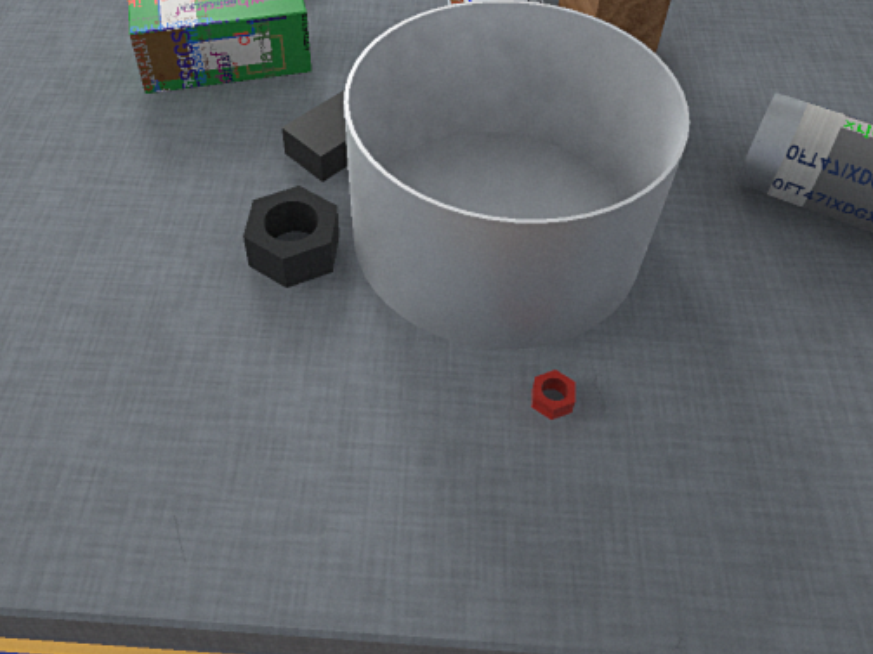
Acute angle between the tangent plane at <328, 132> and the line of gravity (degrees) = 90 degrees
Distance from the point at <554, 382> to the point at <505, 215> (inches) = 3.7 inches
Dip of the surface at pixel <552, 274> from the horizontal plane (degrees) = 89 degrees
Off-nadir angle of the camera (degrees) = 36 degrees
